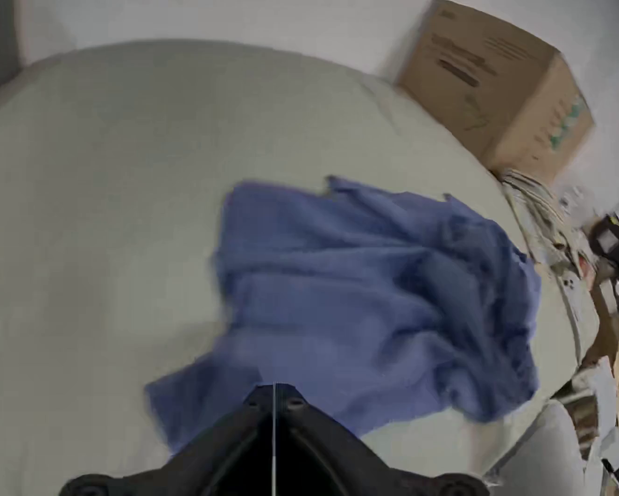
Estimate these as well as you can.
(1) Tell me how far into the scene the spot at [101, 383] sits, measured from the camera. Answer in cm. Reply in plain English.
Solution: The spot at [101, 383] sits about 11.0 centimeters away.
(2) What's the as-the-crow-flies distance from the spot at [85, 415] to the spot at [117, 295]? Answer in cm. Reply in plain English.
Solution: About 8.5 centimeters, straight-line.
(3) Ranking the spot at [177, 178] and the spot at [85, 415] by distance from the camera, which comes out farther? Reply in plain English.
Solution: The spot at [177, 178], by depth.
